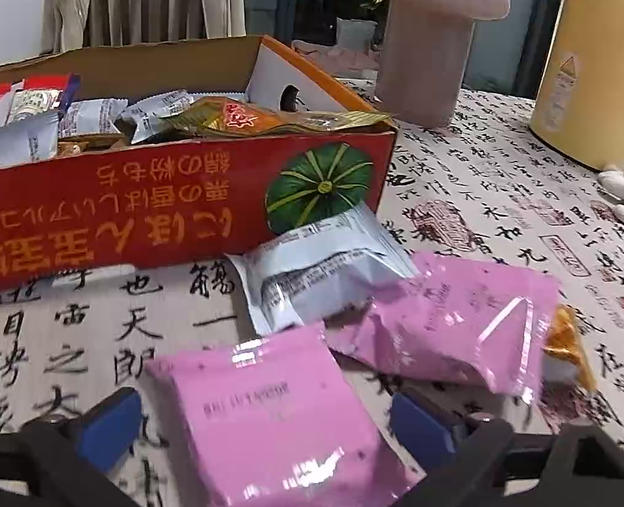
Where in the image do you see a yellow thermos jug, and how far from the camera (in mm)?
(605, 47), 378 mm

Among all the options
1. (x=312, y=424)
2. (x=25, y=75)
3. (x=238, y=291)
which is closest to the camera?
(x=312, y=424)

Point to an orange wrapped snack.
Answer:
(568, 349)

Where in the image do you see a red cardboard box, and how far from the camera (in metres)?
[80,237], 0.187 metres

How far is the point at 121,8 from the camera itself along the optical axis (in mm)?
971

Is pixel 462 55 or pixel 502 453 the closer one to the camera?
pixel 502 453

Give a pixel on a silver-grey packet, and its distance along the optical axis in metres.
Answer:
(318, 267), 0.194 metres

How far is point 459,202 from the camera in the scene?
1.045ft

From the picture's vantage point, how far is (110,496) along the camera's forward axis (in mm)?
61

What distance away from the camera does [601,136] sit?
16.56 inches

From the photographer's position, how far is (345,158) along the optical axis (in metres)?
0.217

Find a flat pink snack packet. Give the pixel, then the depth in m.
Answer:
[276,426], 0.134 m

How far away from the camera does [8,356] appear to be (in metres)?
0.160

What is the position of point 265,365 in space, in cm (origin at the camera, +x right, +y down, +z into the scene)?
(-1.6, 3.8, 15.1)

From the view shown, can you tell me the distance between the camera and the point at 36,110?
229 millimetres

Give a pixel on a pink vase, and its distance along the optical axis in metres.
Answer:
(434, 29), 0.383 metres

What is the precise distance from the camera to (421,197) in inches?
12.25

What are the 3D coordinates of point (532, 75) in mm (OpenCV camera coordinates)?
(1288, -1028, 2278)

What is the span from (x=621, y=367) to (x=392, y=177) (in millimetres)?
208

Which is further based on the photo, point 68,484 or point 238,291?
point 238,291

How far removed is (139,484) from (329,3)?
3.599 meters

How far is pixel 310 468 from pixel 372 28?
12.270 ft

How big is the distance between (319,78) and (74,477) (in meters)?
0.279
